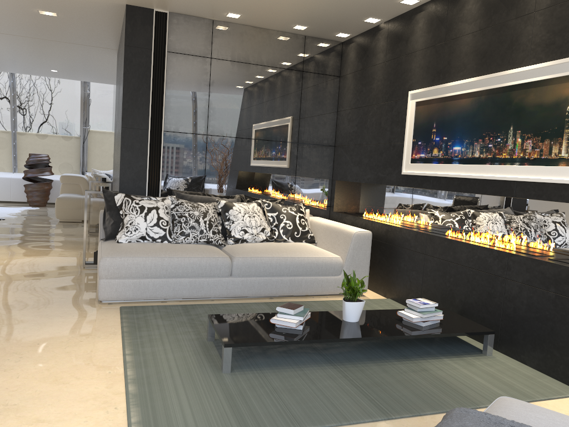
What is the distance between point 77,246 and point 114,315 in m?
3.27

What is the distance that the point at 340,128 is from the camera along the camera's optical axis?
6198mm

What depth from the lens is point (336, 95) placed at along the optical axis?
6.26 meters

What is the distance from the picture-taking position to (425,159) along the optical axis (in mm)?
4549

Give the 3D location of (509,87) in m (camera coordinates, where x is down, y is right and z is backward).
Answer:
(-0.93, 1.66, -3.63)

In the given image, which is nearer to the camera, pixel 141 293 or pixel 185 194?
pixel 141 293

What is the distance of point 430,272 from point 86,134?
10364 millimetres

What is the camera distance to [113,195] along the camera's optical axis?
504cm

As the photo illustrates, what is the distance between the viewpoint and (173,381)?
280 centimetres

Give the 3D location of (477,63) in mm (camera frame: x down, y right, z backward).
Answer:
(-1205, 1554, -3965)

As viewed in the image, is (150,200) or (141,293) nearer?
(141,293)

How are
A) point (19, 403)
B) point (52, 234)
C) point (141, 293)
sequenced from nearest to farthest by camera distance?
1. point (19, 403)
2. point (141, 293)
3. point (52, 234)

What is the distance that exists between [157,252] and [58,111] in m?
9.30

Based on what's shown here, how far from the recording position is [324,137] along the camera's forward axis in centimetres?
626

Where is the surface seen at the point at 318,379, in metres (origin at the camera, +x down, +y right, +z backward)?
(1.00, 0.20, -2.96)

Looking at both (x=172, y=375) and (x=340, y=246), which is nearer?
(x=172, y=375)

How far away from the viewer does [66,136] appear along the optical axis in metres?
12.3

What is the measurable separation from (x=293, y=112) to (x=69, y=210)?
526cm

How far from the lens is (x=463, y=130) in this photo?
161 inches

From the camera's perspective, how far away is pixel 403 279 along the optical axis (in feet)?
15.8

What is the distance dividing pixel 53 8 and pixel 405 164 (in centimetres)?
432

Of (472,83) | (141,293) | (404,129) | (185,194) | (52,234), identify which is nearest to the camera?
(472,83)

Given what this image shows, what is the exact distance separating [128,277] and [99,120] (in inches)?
368
